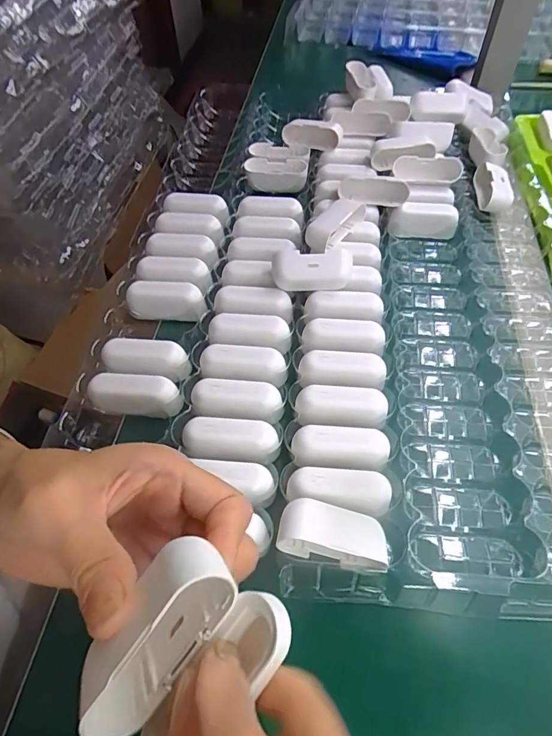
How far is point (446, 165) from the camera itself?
1.385ft

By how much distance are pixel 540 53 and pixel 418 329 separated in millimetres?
585

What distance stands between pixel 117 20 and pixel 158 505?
1.030 meters

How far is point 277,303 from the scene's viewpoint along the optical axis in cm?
35.7

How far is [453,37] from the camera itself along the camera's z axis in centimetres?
68.1

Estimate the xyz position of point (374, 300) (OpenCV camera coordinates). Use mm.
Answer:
(79, -54, 354)

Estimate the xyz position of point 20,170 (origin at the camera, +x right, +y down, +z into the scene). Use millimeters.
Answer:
(-382, -295, 680)

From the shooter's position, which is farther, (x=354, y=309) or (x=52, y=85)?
(x=52, y=85)

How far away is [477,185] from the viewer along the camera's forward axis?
1.535 feet

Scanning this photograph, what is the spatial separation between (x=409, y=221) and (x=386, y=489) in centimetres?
27.1

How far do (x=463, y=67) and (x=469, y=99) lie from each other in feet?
0.572

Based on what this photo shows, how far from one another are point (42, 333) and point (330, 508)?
93.5 centimetres

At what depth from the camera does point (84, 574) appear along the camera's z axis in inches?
6.21

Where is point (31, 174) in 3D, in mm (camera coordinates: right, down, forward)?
(-388, -308, 723)

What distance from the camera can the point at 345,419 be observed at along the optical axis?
296mm

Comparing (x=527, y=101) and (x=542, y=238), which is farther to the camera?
(x=527, y=101)

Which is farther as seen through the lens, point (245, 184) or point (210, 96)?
point (210, 96)

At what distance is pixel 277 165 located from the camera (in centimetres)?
46.5

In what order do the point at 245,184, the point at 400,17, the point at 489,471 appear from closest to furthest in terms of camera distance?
the point at 489,471
the point at 245,184
the point at 400,17

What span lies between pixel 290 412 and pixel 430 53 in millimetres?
639

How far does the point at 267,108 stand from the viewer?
56.4cm

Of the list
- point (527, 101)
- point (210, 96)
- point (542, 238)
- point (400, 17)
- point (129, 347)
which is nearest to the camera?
point (129, 347)

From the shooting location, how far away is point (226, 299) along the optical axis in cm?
36.3
